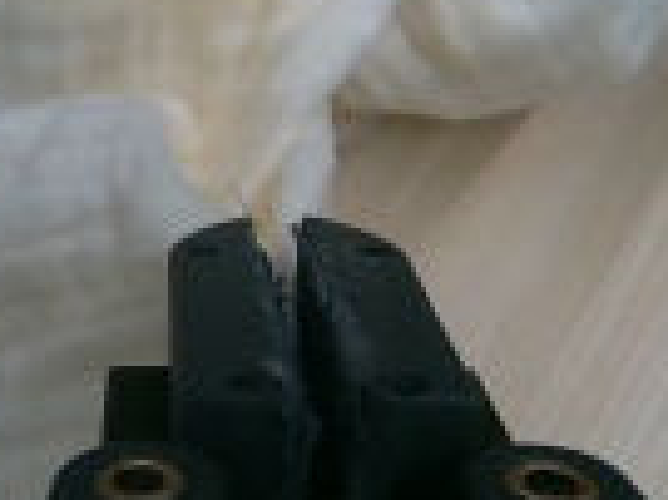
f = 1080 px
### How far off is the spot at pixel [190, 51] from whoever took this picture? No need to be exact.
I'd say 15 centimetres.

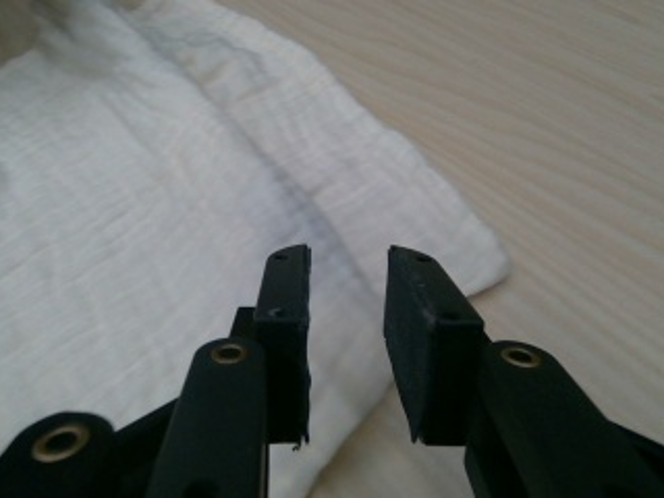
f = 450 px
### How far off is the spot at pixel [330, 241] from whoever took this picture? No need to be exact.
I'd say 18 centimetres.

